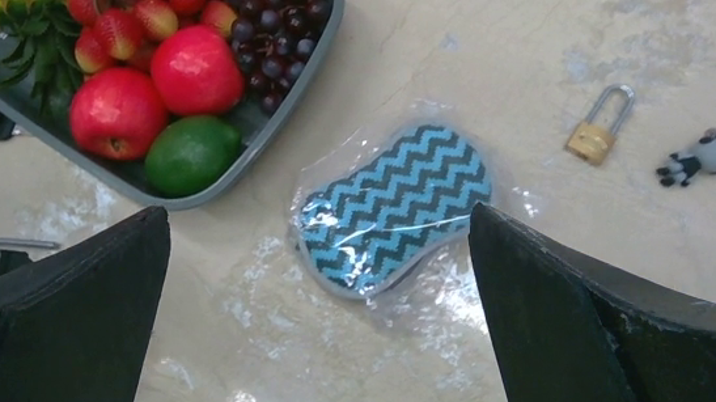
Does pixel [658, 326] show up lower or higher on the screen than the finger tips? In the image, pixel [658, 326] appears lower than the finger tips.
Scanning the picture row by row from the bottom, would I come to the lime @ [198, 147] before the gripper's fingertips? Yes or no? No.
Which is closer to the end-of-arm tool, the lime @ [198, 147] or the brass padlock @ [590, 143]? That's the lime.
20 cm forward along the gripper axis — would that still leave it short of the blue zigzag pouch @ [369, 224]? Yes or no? no
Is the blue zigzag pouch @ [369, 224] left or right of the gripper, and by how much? My estimate is 3.5 cm to the right.
